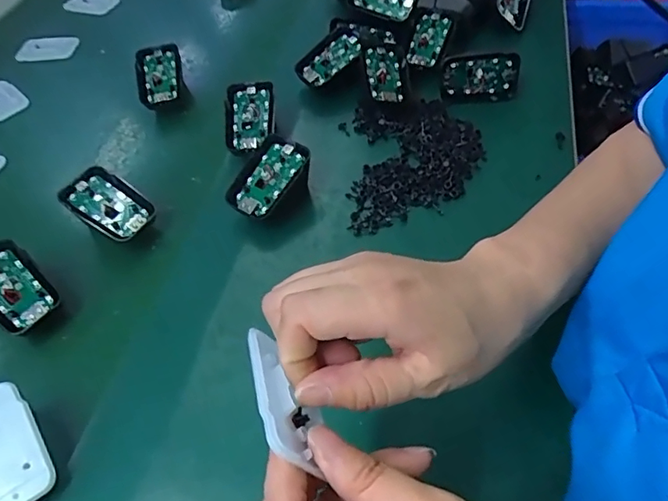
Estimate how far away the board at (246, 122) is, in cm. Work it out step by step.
Edge pixels: (249, 83), (249, 153)
Real size ≈ 6.1 cm
Size in the image = 153 − 83 = 70 px
Focal length ≈ 520 px
Distance from the camera = focal length × real size ÷ size in the image = 520 × 6.1 ÷ 70 = 45.3 cm
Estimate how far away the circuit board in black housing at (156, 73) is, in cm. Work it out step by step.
Edge pixels: (155, 46), (155, 109)
Real size ≈ 6.3 cm
Size in the image = 109 − 46 = 63 px
Distance from the camera = focal length × real size ÷ size in the image = 520 × 6.3 ÷ 63 = 52.0 cm
